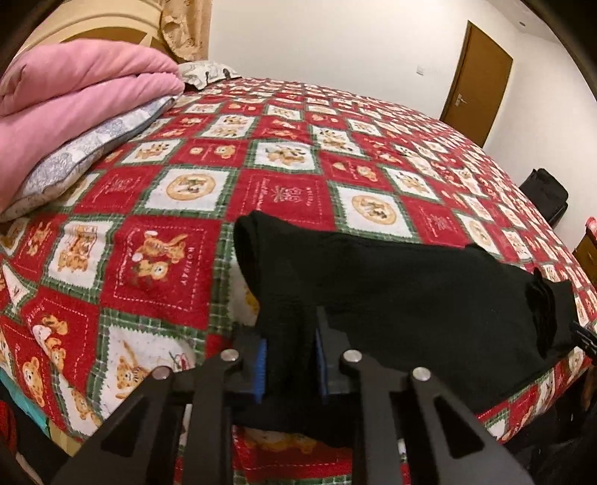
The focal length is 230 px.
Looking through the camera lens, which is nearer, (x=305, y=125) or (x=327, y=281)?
(x=327, y=281)

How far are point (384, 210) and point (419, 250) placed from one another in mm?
74

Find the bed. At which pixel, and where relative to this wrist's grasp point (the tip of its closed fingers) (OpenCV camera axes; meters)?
[284, 168], offset (-0.009, -0.136, 0.124)

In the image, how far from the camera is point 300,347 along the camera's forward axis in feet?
0.349

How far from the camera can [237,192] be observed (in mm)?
211

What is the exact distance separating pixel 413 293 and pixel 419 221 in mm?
122

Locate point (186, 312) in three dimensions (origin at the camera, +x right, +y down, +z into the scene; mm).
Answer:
(-67, 37, 130)

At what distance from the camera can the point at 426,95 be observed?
169.7 centimetres

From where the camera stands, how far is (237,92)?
1.986 ft

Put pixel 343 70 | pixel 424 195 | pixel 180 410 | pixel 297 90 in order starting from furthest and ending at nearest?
pixel 343 70, pixel 297 90, pixel 424 195, pixel 180 410

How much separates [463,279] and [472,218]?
0.195 metres

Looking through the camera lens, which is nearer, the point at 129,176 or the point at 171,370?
the point at 171,370

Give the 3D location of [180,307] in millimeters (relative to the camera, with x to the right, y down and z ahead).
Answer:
(-71, 34, 131)

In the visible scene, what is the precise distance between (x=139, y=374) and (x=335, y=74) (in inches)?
95.19

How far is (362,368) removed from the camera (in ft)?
0.227

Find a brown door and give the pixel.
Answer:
(478, 78)

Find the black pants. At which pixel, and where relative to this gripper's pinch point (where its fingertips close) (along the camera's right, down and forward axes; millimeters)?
[392, 284], offset (71, -14, 18)

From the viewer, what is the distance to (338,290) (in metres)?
0.138

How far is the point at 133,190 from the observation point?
7.58 inches

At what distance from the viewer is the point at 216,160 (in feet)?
0.812
